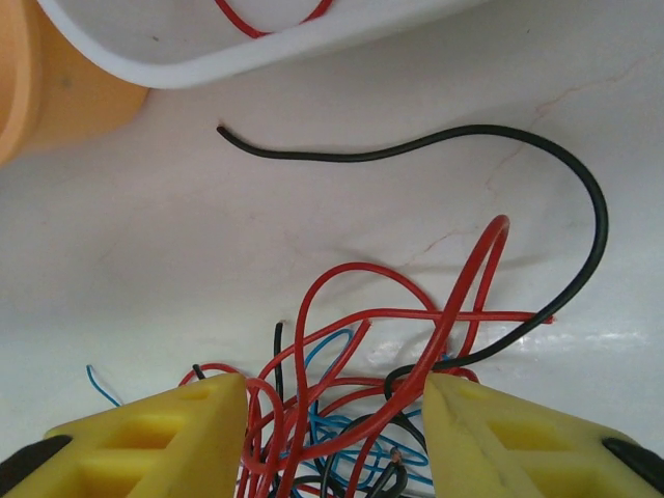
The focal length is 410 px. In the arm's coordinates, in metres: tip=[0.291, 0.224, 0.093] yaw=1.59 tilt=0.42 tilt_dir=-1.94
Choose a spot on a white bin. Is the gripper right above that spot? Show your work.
White bin: at (158, 44)
Going straight down, the gripper lands at: (410, 277)
Error right in the picture ≈ -0.072 m
Error up in the picture ≈ 0.082 m
Picture right, in the arm's axes = (cos(yaw), sin(yaw)) = (cos(1.59), sin(1.59)) = (-0.019, 1.000)
Picture up, in the arm's axes = (-sin(yaw), cos(yaw)) = (-1.000, -0.019)
Move = error right * picture right + error up * picture up = -0.072 * (-0.019, 1.000) + 0.082 * (-1.000, -0.019) = (-0.081, -0.074) m
Goal = tip + move = (0.291, 0.224) + (-0.081, -0.074) = (0.210, 0.150) m
Length of the move = sqrt((-0.081)^2 + (-0.074)^2) = 0.110 m
Lined up (within 0.02 m)? 0.110 >= 0.02, so no
